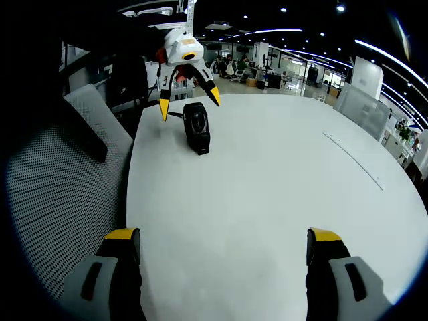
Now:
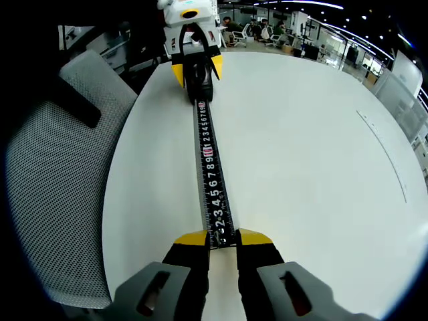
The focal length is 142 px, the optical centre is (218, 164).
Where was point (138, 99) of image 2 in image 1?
[136, 142]
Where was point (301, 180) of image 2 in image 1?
[292, 194]
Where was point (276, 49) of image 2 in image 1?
[241, 84]
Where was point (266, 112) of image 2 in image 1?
[254, 150]
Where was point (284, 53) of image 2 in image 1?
[249, 87]
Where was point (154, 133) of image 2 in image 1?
[165, 174]
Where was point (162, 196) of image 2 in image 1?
[192, 225]
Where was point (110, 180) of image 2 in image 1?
[129, 218]
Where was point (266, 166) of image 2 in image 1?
[265, 189]
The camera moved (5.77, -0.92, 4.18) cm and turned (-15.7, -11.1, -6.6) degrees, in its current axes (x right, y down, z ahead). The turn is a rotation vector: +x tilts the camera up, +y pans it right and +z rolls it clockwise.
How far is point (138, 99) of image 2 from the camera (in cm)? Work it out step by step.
Match in image 1: (136, 142)
Lens distortion: too large to triangulate
Estimated depth: about 27.9 cm
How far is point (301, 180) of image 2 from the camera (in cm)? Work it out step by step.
Match in image 1: (292, 194)
Lens distortion: too large to triangulate
Estimated depth: about 14.9 cm
